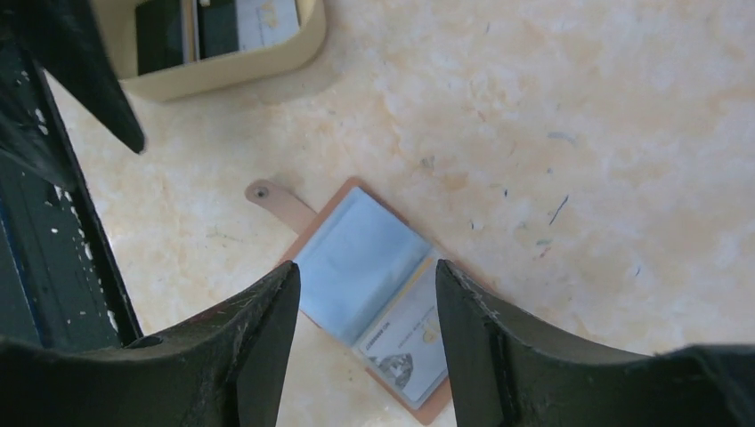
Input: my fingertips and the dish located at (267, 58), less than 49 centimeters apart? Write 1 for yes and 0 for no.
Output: 1
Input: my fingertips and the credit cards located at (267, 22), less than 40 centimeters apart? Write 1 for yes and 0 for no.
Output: 1
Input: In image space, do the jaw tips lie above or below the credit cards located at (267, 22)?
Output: below
